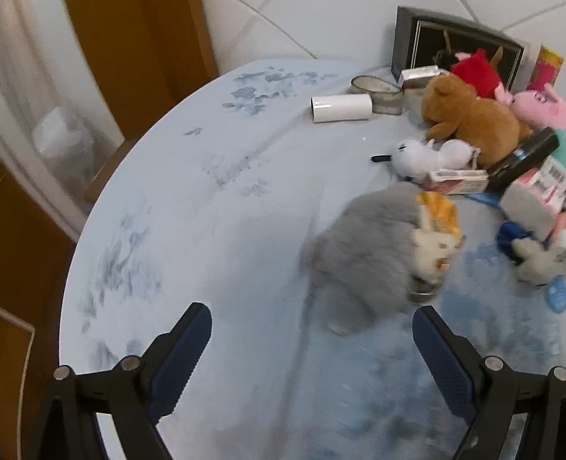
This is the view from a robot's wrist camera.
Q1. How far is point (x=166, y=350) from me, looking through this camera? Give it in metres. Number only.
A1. 0.079

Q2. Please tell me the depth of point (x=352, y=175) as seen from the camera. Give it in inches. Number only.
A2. 14.3

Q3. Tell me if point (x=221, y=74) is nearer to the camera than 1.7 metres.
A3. yes

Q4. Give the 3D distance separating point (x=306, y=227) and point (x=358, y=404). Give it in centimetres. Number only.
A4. 20.8

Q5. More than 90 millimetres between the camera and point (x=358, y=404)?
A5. yes

